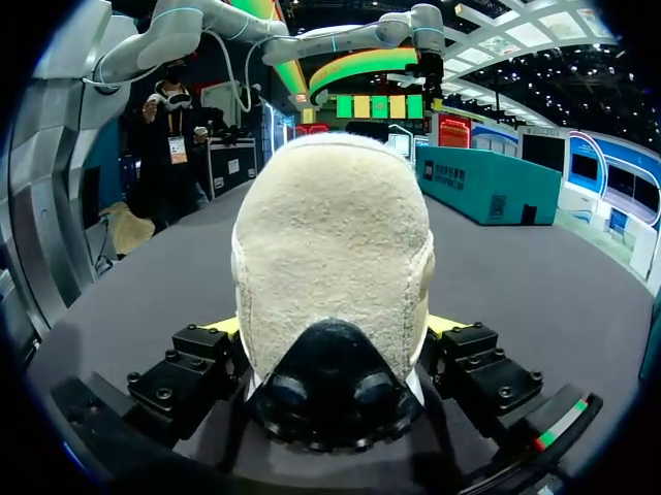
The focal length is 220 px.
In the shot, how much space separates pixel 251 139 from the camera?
239.2cm

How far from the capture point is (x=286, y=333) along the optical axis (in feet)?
0.197

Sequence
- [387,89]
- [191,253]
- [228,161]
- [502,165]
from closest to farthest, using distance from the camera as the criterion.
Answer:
[191,253] → [502,165] → [228,161] → [387,89]

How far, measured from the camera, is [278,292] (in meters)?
0.062

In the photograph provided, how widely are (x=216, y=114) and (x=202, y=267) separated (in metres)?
2.177

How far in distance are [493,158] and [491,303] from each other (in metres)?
0.279

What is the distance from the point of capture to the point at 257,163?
2775 millimetres

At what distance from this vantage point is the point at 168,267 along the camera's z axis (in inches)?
8.36

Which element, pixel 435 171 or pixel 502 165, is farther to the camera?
pixel 435 171

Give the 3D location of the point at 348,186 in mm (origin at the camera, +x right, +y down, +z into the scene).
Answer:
(4, -15, 63)

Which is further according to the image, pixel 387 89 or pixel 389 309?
pixel 387 89

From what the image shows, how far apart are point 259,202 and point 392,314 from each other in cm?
5.3

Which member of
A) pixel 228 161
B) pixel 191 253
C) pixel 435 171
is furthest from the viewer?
pixel 228 161

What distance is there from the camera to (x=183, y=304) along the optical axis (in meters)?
0.156

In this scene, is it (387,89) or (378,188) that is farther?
(387,89)

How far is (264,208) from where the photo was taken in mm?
66

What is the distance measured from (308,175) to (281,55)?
749mm

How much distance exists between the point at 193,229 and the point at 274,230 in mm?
358

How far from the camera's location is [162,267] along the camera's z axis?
0.697ft

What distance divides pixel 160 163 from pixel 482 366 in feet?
4.260

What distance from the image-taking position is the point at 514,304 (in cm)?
14.7

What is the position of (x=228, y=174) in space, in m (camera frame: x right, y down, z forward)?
(-1.110, -0.651, 2.034)

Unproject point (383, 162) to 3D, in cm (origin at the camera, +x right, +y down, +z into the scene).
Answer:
(1.5, -2.4, 6.6)
